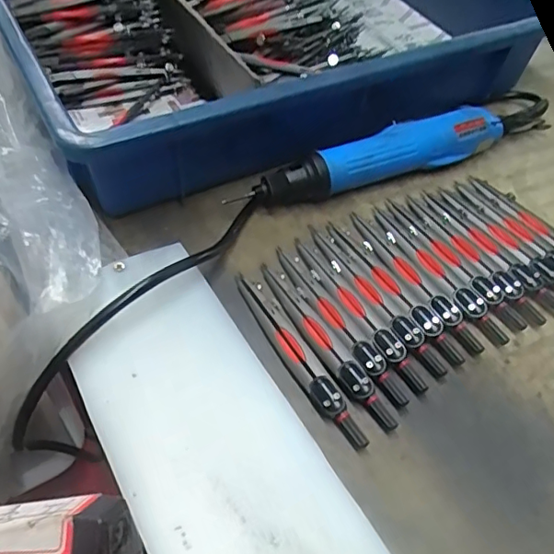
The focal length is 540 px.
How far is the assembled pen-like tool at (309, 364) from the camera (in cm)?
31.0
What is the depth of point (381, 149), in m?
0.389
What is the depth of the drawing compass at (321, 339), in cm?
31.7
